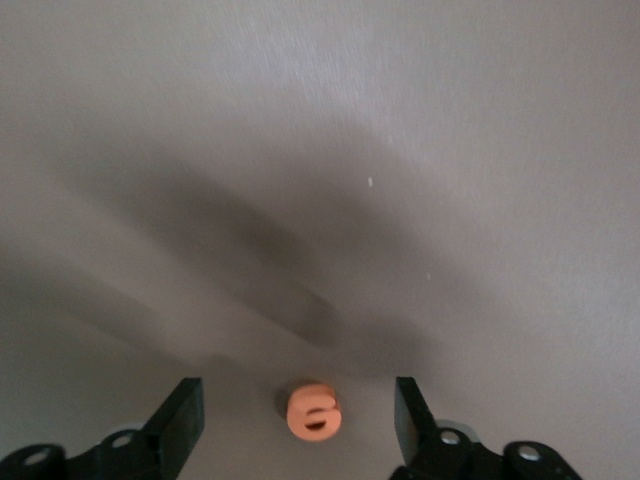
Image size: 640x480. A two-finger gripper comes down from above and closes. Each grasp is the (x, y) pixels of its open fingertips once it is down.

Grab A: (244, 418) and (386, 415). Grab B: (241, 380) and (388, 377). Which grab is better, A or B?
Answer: A

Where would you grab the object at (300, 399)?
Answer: [[266, 411], [364, 409]]

